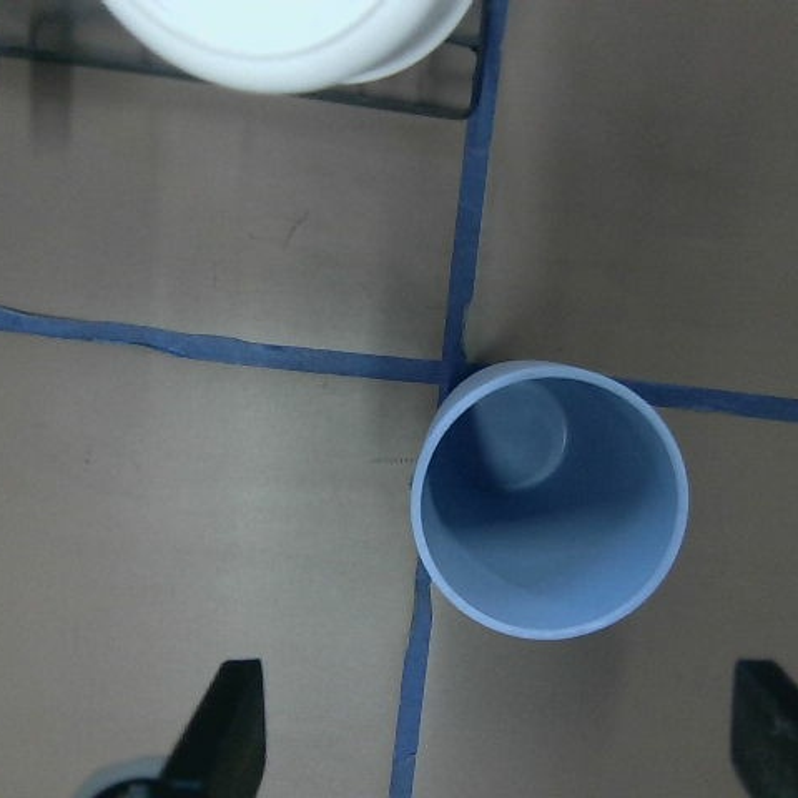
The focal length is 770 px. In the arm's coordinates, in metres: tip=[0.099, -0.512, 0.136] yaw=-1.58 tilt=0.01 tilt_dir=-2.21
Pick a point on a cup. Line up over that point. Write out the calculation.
Cup: pixel (549, 491)
Where the gripper would land: (471, 544)
Offset right in the picture ~ 0.034 m
Offset up in the picture ~ 0.002 m
Picture right, in the arm's axes = (cos(yaw), sin(yaw)) = (cos(-1.58), sin(-1.58)) = (-0.009, -1.000)
Picture up, in the arm's axes = (-sin(yaw), cos(yaw)) = (1.000, -0.009)
Move = offset right * picture right + offset up * picture up = 0.034 * (-0.009, -1.000) + 0.002 * (1.000, -0.009) = (0.002, -0.034) m
Target = tip + move = (0.099, -0.512) + (0.002, -0.034) = (0.101, -0.546) m
Length of the move = sqrt(0.002**2 + (-0.034)**2) = 0.034 m
Already lined up (within 0.02 m)? 0.034 >= 0.02, so no
